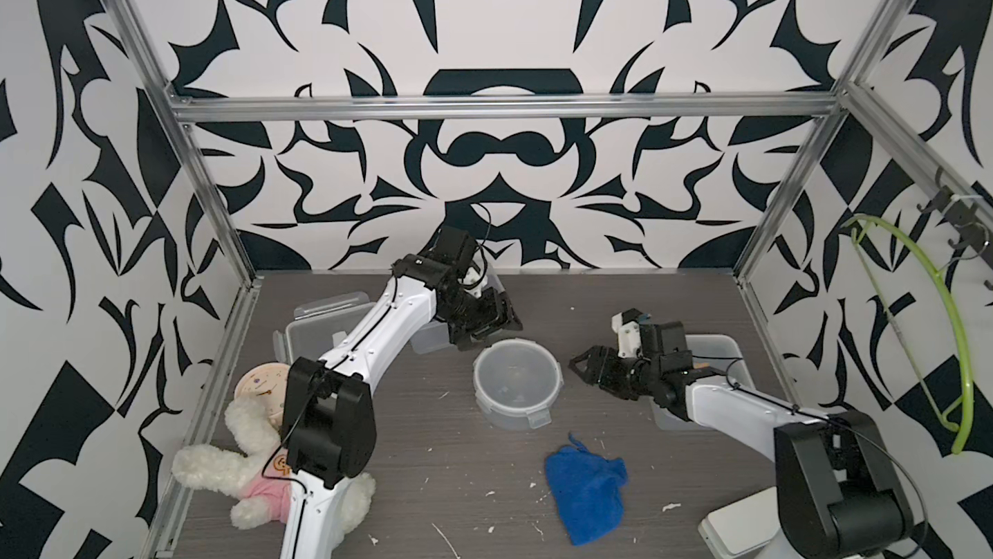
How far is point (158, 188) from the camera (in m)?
0.965
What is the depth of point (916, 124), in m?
0.797
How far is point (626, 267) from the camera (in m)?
1.268
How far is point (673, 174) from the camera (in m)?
1.079
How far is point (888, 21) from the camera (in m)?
0.828
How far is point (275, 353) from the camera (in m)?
1.049
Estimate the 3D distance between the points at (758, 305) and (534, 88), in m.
0.734
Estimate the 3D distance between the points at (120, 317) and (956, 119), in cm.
127.8
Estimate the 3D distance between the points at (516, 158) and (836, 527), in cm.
81.5
